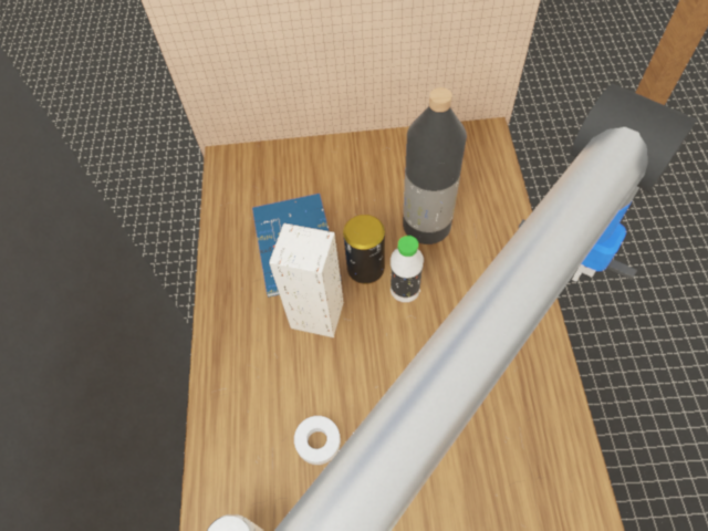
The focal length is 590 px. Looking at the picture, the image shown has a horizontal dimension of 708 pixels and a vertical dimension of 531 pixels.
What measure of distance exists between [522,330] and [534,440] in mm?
585

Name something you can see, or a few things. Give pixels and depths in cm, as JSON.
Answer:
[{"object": "bottle", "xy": [433, 169], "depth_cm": 88.1}, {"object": "can", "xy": [364, 248], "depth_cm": 92.0}, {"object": "box", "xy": [308, 279], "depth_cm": 81.6}]

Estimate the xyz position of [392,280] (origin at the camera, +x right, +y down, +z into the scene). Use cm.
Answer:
(6.2, 2.4, 96.9)

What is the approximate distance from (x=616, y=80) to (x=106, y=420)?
2.31 meters

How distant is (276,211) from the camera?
109.7cm

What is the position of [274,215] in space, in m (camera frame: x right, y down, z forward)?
(-0.147, -0.093, 1.093)

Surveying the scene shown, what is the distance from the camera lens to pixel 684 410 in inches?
70.16

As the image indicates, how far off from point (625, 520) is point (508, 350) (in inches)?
62.10

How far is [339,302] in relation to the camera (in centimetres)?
96.5

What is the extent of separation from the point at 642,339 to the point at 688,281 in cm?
28.3

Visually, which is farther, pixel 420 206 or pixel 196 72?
pixel 196 72

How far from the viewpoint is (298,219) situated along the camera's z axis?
108.6 cm

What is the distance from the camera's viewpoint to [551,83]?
8.164 feet

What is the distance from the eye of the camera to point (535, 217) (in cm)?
40.5

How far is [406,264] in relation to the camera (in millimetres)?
908

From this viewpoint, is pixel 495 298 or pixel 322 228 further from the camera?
pixel 322 228

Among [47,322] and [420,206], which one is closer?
[420,206]

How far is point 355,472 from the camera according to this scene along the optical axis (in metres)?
0.30
